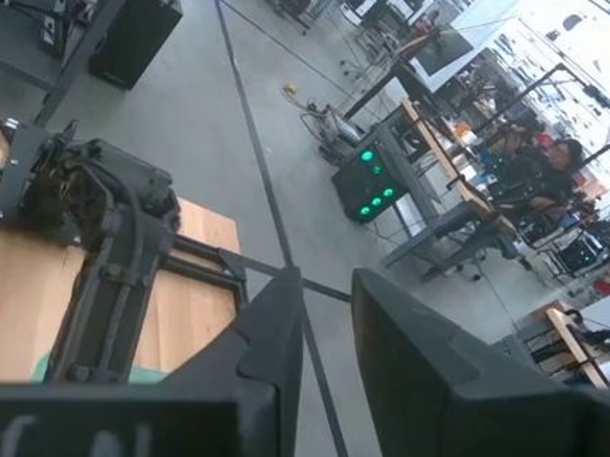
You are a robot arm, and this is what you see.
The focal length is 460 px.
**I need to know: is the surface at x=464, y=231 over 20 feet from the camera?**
No

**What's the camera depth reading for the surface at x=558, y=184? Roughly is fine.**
Approx. 13 feet

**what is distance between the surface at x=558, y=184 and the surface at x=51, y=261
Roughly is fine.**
Approx. 13 feet

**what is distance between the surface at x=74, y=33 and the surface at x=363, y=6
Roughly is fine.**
Approx. 14 feet

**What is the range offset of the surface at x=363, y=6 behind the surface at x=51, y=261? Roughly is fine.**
Approx. 16 feet

